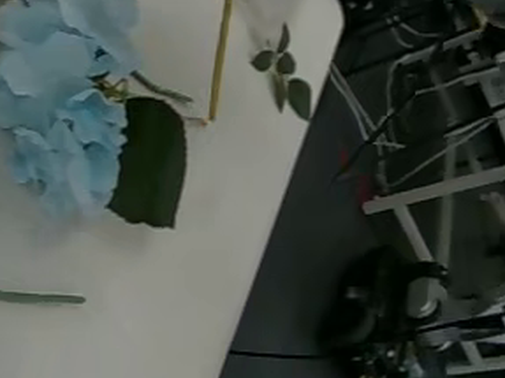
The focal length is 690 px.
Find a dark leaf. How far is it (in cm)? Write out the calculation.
Pixel: (153, 164)
Opposite edges: (141, 222), (162, 103)
Size in pixels = √((162 − 141)² + (222 − 103)²) = 121 px
Physical size ≈ 8.9 cm
Distance = focal length × physical size ÷ size in pixels = 690 × 8.9 ÷ 121 = 50.8 cm
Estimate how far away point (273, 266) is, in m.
2.361
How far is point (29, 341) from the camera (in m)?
0.458
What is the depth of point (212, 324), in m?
0.634
